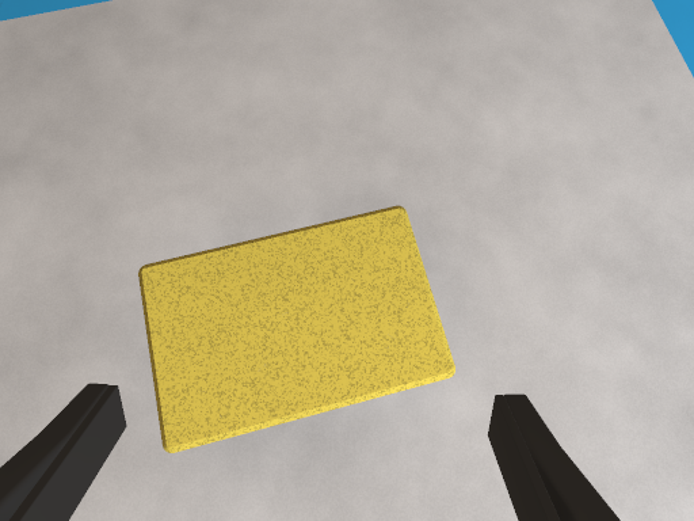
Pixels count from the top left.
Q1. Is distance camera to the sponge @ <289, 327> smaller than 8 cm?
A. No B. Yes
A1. A.

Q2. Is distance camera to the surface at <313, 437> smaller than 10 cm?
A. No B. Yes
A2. A.

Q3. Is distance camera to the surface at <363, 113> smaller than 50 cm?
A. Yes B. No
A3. A.

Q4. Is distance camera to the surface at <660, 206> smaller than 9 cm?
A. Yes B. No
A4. B.

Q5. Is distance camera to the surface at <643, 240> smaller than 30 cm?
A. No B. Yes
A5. B.

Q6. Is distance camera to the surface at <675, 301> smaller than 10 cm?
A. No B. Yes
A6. A.

